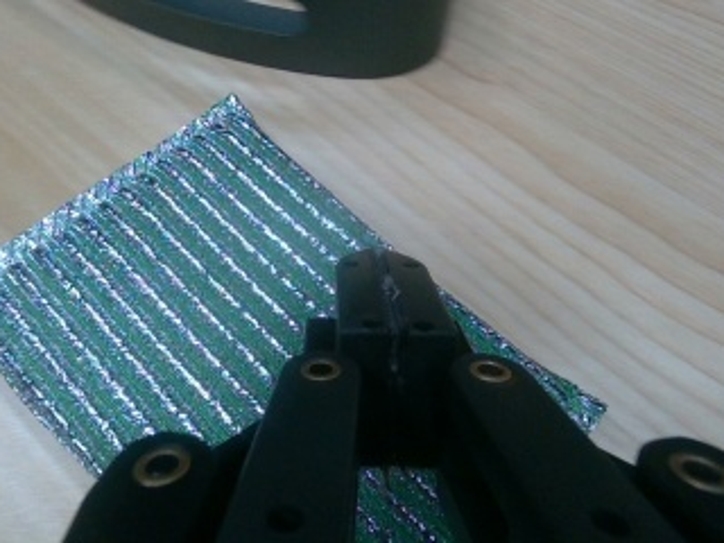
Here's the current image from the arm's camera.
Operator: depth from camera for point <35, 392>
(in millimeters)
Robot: Its depth is about 113 mm.
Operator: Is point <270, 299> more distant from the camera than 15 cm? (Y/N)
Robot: N.
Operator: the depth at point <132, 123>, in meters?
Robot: I'd estimate 0.150 m.
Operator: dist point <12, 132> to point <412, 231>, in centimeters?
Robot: The distance is about 12.7 cm.
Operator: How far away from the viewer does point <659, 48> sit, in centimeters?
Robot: 18.5 cm from the camera.
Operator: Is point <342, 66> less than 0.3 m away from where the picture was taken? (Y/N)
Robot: Y.
